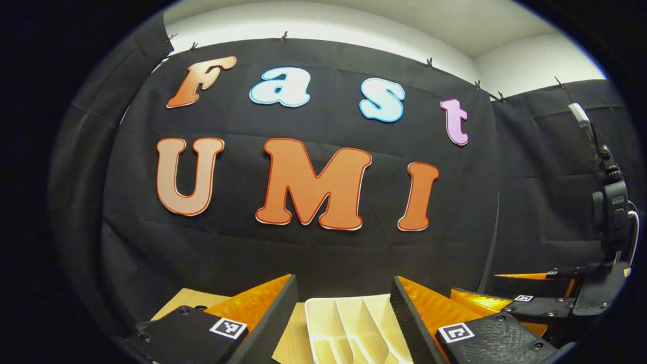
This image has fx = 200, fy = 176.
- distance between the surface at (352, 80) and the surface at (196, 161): 69.8 cm
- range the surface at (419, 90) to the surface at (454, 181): 52.9 cm
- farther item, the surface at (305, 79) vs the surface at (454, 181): the surface at (454, 181)
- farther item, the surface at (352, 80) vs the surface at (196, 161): the surface at (352, 80)
